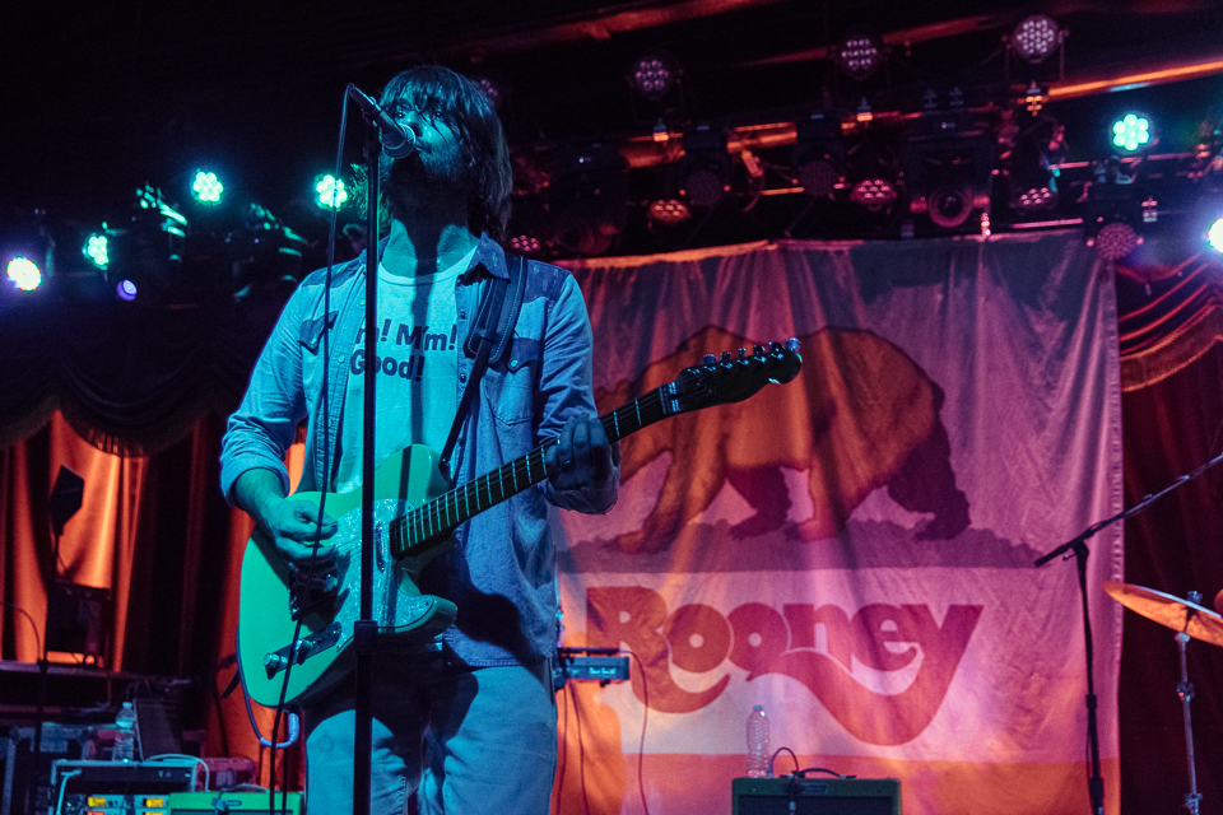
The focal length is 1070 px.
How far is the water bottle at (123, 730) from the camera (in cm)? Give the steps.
Edge pixels: (128, 701), (122, 760)
True size parallel to the image plane ≈ 32.4 cm
Apparent size = sqrt((128 - 122)^2 + (760 - 701)^2) = 59 px
Depth = focal length * true size / apparent size = 1070 * 32.4 / 59 = 587.6 cm
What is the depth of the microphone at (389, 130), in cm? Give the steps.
Edge pixels: (347, 91), (415, 145)
True size parallel to the image plane ≈ 16.5 cm
Apparent size = sqrt((415 - 347)^2 + (145 - 91)^2) = 87 px
Depth = focal length * true size / apparent size = 1070 * 16.5 / 87 = 202.9 cm
